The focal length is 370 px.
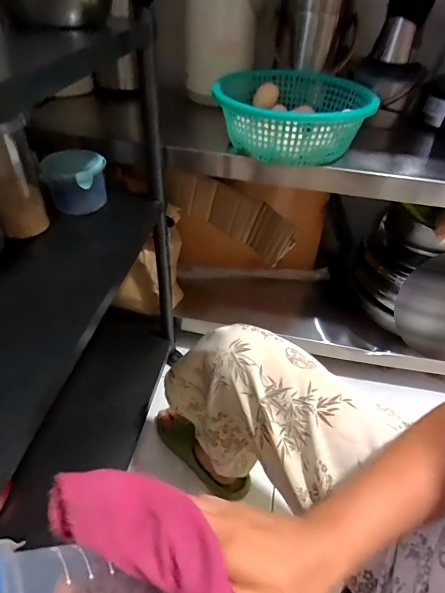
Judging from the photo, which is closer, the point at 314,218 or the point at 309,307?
the point at 314,218

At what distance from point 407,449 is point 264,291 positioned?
0.787 meters

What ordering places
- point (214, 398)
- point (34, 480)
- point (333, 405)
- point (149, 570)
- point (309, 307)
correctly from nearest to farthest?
point (149, 570), point (333, 405), point (214, 398), point (34, 480), point (309, 307)

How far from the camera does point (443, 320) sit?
0.865m

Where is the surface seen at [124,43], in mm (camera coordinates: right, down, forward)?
(-142, -367, 531)

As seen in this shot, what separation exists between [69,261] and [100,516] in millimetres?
556

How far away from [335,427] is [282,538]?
20.1cm

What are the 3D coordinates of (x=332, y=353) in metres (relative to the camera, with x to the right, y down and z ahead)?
(0.286, 0.147, 0.981)

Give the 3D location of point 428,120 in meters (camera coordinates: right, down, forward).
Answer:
(0.465, -0.399, 0.824)

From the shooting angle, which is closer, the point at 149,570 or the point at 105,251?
the point at 149,570

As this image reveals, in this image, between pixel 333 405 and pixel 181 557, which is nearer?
pixel 181 557

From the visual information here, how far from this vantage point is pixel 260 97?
0.751 metres

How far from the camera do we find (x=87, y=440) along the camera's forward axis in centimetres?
75.8

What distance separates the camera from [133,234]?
0.758m

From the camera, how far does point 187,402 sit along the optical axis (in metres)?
0.689

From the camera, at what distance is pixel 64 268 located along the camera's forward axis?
720 millimetres

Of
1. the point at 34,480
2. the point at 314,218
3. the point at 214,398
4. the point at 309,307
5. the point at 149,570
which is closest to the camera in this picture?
the point at 149,570

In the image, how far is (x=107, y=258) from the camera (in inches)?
30.33

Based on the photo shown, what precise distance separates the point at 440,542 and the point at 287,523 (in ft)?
0.576

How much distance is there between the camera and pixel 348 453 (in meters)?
0.448

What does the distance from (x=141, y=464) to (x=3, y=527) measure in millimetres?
276

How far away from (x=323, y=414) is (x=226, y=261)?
25.15 inches

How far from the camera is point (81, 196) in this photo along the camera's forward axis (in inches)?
25.79
